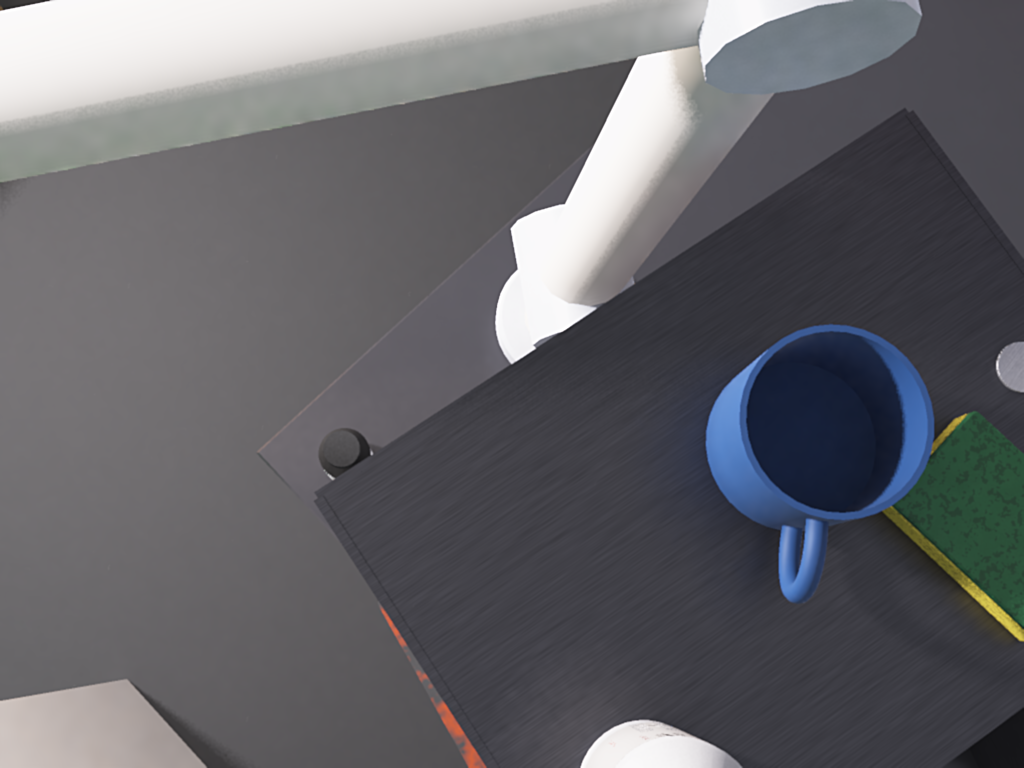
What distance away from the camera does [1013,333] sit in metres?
0.69

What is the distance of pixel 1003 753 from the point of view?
1115 millimetres

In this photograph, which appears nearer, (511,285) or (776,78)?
(776,78)

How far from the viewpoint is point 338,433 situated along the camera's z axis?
43.87 inches

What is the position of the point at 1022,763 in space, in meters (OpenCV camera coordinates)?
(0.410, 0.305, 1.084)

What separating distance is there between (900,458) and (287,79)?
326 millimetres

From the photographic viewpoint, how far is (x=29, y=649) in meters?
1.78

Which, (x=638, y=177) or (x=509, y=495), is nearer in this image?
(x=509, y=495)

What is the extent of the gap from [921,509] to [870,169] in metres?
0.18

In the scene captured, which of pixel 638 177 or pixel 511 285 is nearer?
pixel 638 177

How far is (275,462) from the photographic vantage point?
1210 millimetres

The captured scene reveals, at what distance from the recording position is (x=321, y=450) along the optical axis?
1.14 m

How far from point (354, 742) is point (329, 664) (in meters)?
0.11

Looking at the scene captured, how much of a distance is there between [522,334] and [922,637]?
23.66 inches

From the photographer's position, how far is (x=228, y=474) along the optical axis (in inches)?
72.00

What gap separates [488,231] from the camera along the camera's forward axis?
1906 mm

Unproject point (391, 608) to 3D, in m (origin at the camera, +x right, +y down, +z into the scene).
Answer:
(-0.058, 0.108, 0.651)
